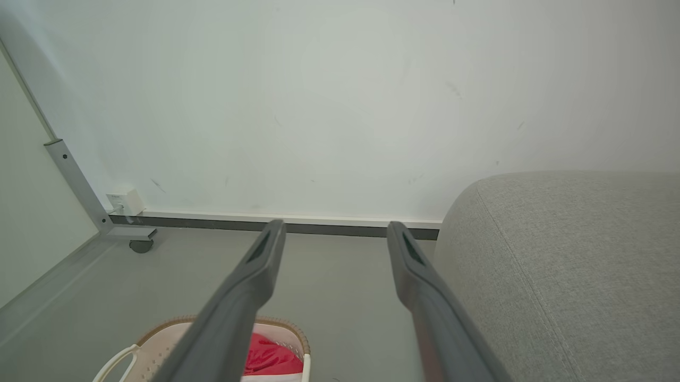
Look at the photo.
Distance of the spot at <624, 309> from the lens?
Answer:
Approximately 19.3 centimeters.
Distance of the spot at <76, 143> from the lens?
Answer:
Approximately 81.0 centimeters.
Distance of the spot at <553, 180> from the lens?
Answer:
Approximately 35.8 centimeters.
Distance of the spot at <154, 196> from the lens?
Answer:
Approximately 88.2 centimeters.
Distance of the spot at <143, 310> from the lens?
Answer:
Approximately 64.4 centimeters.
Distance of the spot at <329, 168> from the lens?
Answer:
Approximately 71.3 centimeters.
